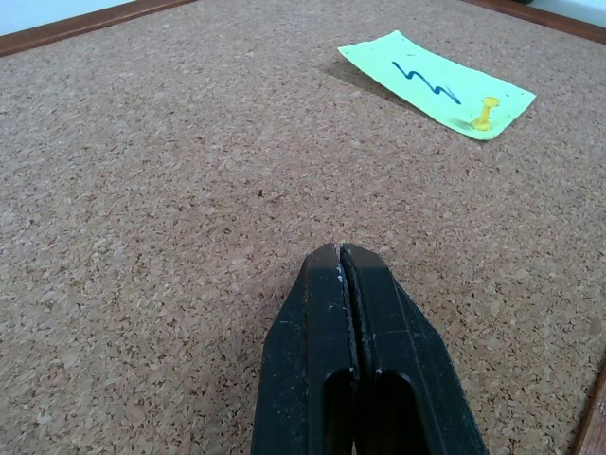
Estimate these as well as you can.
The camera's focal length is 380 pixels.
Q1. Straight-line distance, pixel x=163, y=257 to pixel x=63, y=409? [centimeters] No need to be exact.
A1. 4 centimeters

Q2. Which one is deeper in the image, pixel x=8, y=146 or pixel x=94, y=327?
A2. pixel x=8, y=146

Q3. Quick check: how far is pixel x=8, y=152 from pixel x=546, y=230? [centimeters] No need to be exact.
A3. 19 centimeters

Q4. In the actual world, pixel x=94, y=327 is how far from pixel x=557, y=262? [centimeters] No need to be exact.
A4. 13 centimeters

Q5. Does pixel x=63, y=409 appear closer to the camera than pixel x=8, y=152 in this picture?
A5. yep

Q6. Say the depth of pixel x=557, y=262. [centimeters] No need to be exact.
A6. 11 centimeters

Q7. Please tell me the depth of pixel x=546, y=230 as seen from the camera. [centimeters] No need to be exact.
A7. 12 centimeters

Q8. Pixel x=163, y=257 is how far from the camera? [centimeters] No need to be exact.
A8. 11 centimeters

